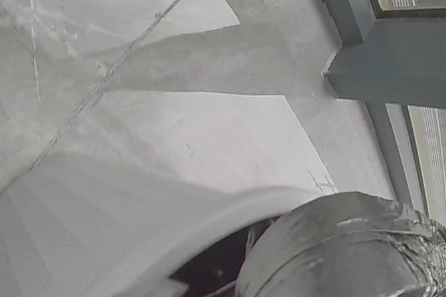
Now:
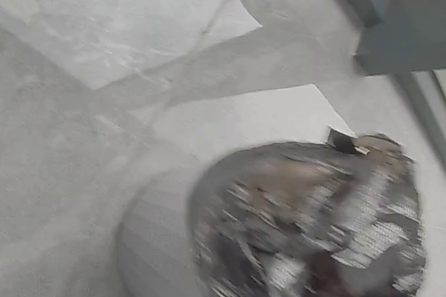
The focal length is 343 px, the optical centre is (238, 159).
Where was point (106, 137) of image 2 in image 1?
[17, 122]
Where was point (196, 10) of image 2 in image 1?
out of view
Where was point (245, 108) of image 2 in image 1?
[194, 111]
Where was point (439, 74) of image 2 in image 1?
[411, 109]
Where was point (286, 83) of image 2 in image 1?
[245, 91]
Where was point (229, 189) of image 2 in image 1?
moved
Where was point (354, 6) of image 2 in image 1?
[336, 20]
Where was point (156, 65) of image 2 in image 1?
[94, 44]
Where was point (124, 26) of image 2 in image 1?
out of view
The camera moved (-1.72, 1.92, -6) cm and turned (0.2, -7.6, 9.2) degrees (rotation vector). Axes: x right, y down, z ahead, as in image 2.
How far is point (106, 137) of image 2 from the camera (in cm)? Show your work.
In image 1: (17, 122)
Lens distortion: too large to triangulate
Depth: about 34.5 cm
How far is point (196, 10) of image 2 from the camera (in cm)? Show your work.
In image 1: out of view, so can't triangulate
Depth: about 39.8 cm
